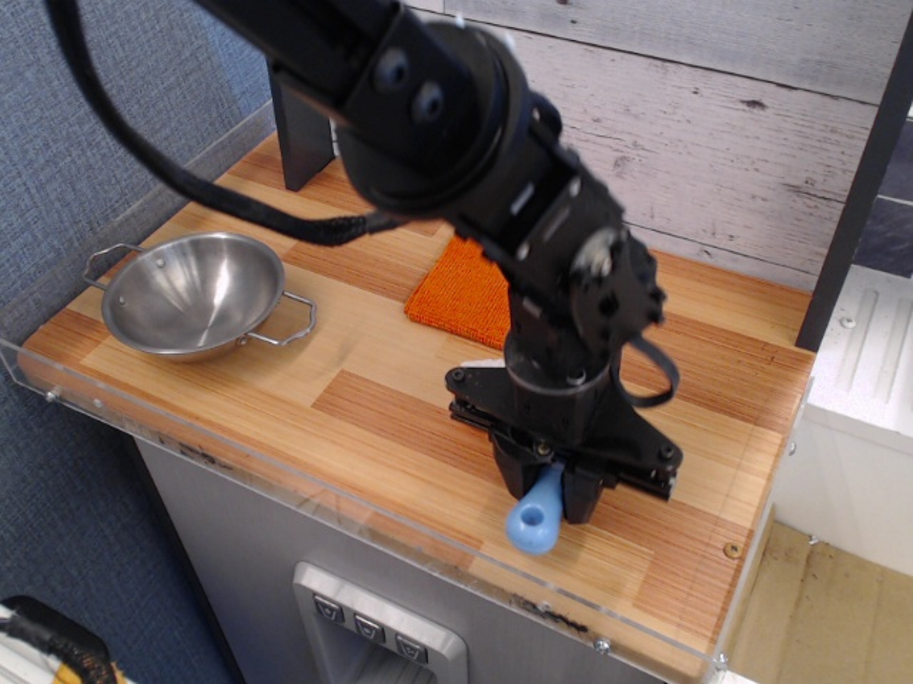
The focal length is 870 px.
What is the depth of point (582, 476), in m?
0.351
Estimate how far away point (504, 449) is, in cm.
36.5
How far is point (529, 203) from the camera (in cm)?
23.4
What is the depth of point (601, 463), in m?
0.351
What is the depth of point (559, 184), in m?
0.231
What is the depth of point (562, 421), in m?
0.330
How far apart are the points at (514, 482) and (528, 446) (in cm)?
2.5
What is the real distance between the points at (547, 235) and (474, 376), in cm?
14.0
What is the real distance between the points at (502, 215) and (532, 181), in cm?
1.2
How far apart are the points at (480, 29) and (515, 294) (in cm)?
10.7
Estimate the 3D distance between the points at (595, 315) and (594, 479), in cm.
10.4
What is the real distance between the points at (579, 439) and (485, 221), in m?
0.139
